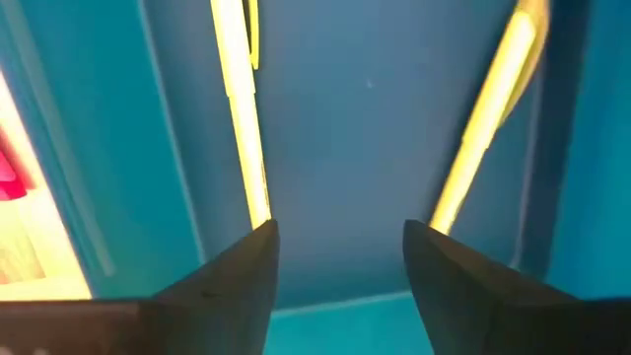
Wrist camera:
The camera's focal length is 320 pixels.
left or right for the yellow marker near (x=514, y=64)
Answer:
Right
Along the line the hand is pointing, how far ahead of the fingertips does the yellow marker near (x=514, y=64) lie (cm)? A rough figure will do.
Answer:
5 centimeters
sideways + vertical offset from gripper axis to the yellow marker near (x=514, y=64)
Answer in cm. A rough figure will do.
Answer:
7 centimeters right, 5 centimeters up
